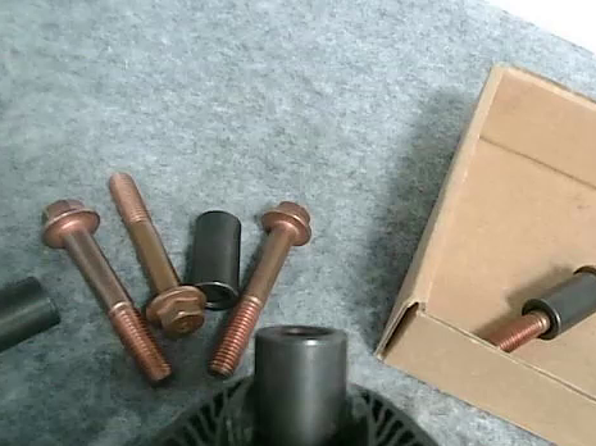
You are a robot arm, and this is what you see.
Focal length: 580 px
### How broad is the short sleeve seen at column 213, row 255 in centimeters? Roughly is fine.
around 2 cm

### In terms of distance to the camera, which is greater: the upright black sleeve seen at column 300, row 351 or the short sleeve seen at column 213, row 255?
the short sleeve

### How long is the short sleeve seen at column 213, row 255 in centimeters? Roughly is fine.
around 4 cm

